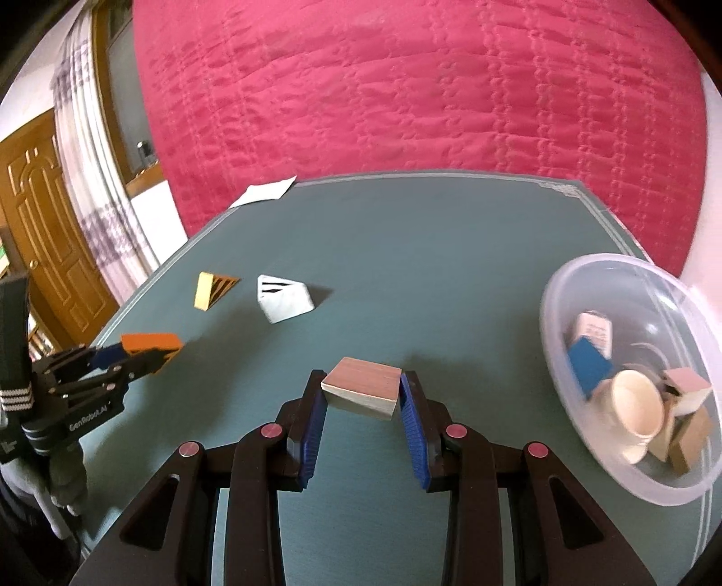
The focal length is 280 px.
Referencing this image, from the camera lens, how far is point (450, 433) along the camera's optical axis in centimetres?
7.5

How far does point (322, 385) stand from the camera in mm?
107

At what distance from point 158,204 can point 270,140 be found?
4.122 ft

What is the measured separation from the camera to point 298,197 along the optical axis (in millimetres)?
504

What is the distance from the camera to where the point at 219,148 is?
2.024 feet

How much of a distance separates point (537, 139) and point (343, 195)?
0.424 metres

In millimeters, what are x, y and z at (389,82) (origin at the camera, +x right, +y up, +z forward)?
(56, 455, 431)

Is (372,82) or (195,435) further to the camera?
(372,82)

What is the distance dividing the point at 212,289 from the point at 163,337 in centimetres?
9.4

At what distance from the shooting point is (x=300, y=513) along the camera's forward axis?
122mm

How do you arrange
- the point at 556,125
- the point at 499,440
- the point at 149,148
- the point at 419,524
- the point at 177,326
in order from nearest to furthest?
the point at 419,524
the point at 499,440
the point at 177,326
the point at 556,125
the point at 149,148

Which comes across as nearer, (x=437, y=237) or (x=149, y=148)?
(x=437, y=237)

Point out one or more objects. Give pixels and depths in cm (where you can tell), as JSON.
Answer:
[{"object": "wooden door", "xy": [41, 235]}, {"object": "table", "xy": [451, 293], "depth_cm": 23.4}, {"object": "cream cup", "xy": [636, 410]}, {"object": "orange block", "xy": [151, 344], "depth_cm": 18.6}, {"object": "clear plastic bowl", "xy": [560, 316]}]

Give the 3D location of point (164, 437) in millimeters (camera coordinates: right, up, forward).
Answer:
(-161, -107, 165)

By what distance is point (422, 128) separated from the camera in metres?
0.483

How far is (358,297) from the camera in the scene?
0.824 ft

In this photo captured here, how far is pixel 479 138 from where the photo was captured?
0.458m

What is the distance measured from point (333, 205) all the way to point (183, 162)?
0.652 meters
